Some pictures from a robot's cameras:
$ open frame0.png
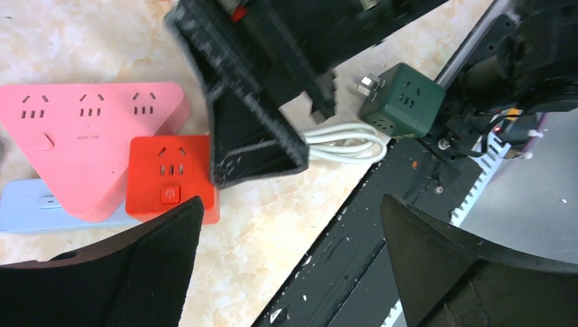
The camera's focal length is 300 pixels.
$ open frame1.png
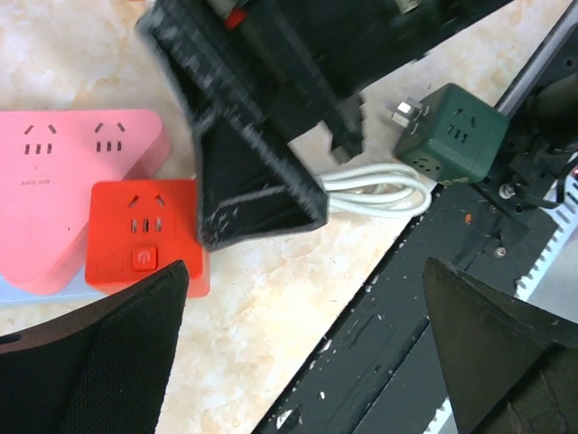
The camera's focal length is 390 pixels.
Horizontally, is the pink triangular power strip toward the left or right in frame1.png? Left
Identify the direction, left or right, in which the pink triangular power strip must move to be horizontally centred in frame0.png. Right
